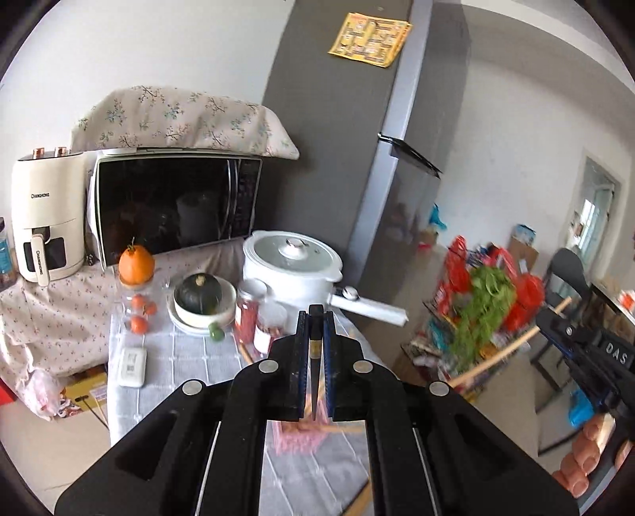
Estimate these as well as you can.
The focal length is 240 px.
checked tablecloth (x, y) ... x=178, y=357
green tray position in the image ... not visible
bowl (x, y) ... x=227, y=308
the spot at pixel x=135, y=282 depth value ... 0.390 meters
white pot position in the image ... x=291, y=266
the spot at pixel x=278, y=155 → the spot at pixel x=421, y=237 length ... 1.041 meters
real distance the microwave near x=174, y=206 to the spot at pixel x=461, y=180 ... 2.767 meters
